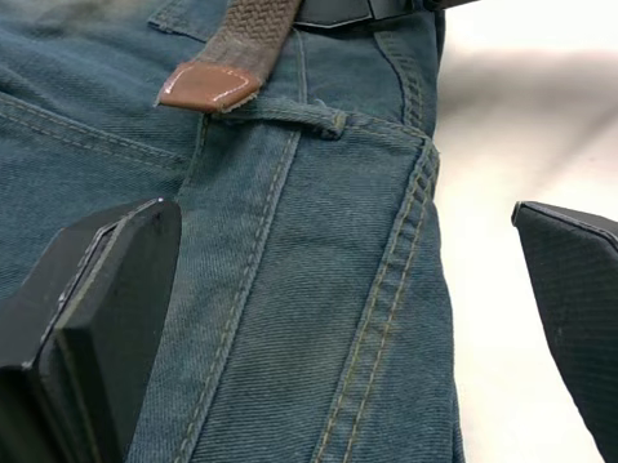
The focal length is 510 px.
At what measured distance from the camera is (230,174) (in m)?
0.20

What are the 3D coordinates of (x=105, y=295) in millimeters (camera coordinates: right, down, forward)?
(-25, 8, 63)

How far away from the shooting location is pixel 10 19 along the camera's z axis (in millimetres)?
223

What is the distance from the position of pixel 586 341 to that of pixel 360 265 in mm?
114

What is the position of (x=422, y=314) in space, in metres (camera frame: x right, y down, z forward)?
(0.040, 0.029, 0.181)

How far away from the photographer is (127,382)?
7.1 centimetres

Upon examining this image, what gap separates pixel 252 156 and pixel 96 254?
0.14 m

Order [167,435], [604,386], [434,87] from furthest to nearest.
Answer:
[434,87]
[167,435]
[604,386]

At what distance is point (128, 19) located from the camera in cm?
24.2

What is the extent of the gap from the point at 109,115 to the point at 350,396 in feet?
0.49

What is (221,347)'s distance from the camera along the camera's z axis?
17.6 centimetres

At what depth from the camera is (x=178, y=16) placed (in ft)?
0.82

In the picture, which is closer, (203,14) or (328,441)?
(328,441)

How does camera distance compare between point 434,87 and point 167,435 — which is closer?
point 167,435

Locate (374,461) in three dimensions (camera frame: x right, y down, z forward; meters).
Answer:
(0.020, 0.070, 0.156)

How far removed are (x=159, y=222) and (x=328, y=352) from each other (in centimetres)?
10.5

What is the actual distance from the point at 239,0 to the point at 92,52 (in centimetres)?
7.1

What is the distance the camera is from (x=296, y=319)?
18.3 cm

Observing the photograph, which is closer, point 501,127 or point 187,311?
point 187,311

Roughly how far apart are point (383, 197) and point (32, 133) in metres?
0.14

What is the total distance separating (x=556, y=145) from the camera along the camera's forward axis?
0.28m

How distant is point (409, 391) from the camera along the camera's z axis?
16.7 cm

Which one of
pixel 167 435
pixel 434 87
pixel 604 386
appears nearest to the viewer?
pixel 604 386
